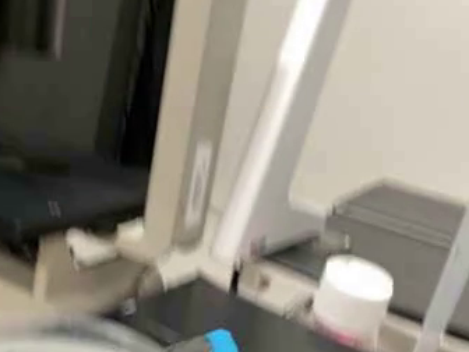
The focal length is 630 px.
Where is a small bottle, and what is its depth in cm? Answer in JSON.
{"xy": [352, 299], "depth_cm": 34.7}
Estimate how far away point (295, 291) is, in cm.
44.2
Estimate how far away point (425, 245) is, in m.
0.625
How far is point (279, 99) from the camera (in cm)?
40.6
